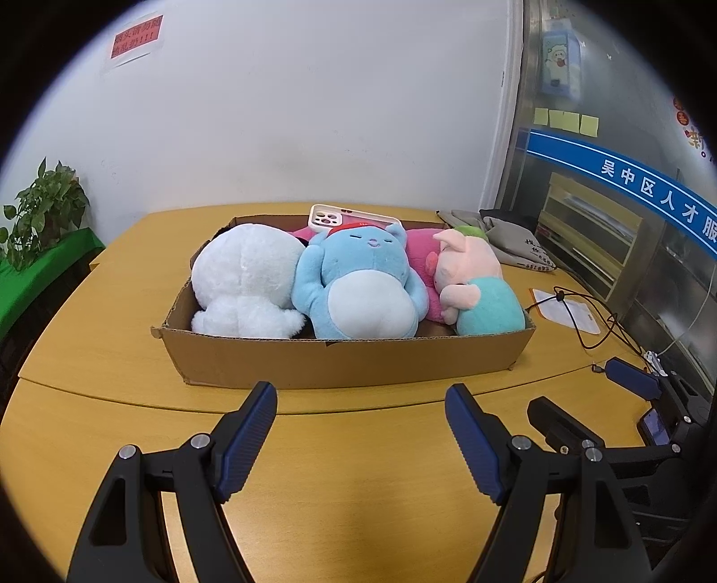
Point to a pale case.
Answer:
(350,218)

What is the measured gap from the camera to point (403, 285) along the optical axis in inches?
13.24

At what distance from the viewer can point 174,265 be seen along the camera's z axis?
47.8 cm

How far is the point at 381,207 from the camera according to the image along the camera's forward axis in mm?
908

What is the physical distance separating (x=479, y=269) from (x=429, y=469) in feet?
0.801

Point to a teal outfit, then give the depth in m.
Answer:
[494,311], 0.305 m

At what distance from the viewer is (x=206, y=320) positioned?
27.9 cm

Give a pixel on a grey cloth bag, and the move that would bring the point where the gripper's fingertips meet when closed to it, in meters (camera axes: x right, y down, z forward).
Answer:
[506,232], offset (0.449, -0.268, 0.597)

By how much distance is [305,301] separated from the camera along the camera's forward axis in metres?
0.311

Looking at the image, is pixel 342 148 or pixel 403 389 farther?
pixel 342 148

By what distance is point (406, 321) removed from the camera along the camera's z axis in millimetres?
303

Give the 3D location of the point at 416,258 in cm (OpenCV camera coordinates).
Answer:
(9.3, -8.1, 43.5)

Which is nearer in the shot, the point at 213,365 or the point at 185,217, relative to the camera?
the point at 213,365

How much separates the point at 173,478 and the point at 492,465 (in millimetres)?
104

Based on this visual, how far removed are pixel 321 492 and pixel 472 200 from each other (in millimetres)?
1079

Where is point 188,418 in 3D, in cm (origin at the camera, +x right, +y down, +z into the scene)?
(-18.4, 11.8, 24.2)

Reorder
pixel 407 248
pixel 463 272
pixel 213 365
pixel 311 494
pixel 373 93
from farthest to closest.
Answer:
pixel 373 93, pixel 407 248, pixel 463 272, pixel 213 365, pixel 311 494

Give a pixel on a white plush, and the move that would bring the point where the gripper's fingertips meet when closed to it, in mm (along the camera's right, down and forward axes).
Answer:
(244, 282), offset (-123, -63, 152)

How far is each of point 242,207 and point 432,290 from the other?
0.700 m

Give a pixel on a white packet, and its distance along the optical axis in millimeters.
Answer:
(563, 310), 499 millimeters

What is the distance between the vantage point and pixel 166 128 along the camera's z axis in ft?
1.970

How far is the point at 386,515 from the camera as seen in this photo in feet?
0.640

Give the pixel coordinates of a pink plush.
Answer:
(421, 250)
